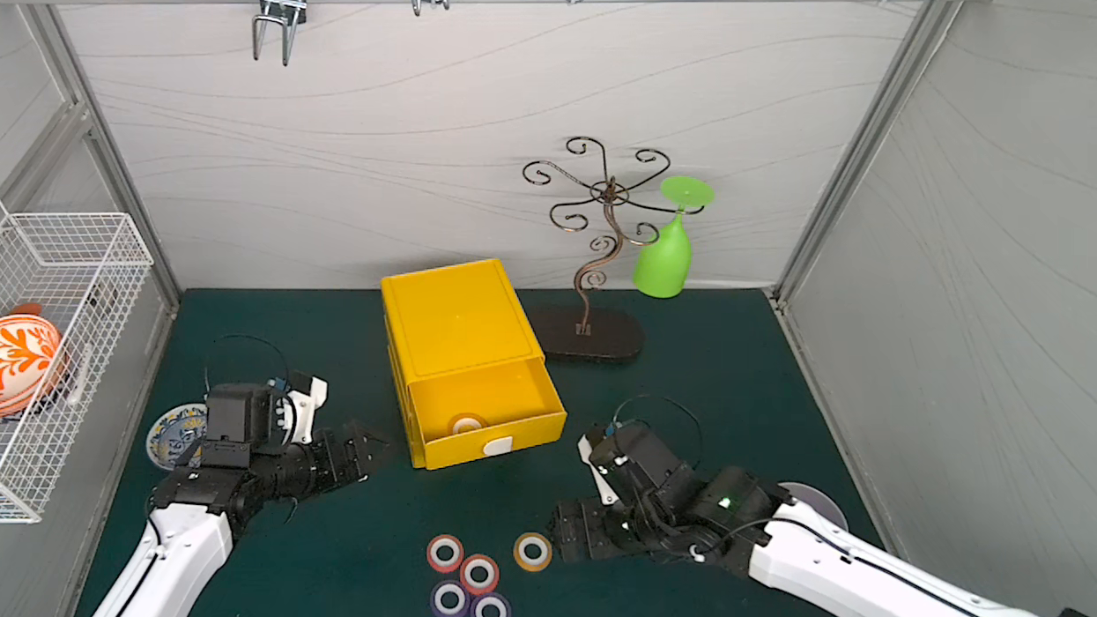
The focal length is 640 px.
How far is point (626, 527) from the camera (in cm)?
65.9
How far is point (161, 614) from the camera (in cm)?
47.7
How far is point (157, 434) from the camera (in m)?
0.989
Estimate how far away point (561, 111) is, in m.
0.996
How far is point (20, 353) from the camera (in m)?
0.687
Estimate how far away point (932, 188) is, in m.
0.903
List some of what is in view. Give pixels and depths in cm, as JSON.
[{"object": "yellow plastic drawer cabinet", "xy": [470, 368], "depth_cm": 82.5}, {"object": "bronze scroll metal stand", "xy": [585, 327], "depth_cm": 116.2}, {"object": "green plastic wine glass", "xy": [660, 265], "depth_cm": 97.3}]
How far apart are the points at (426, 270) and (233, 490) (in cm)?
47.5
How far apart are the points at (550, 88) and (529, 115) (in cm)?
5.1
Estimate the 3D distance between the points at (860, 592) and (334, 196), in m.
0.916
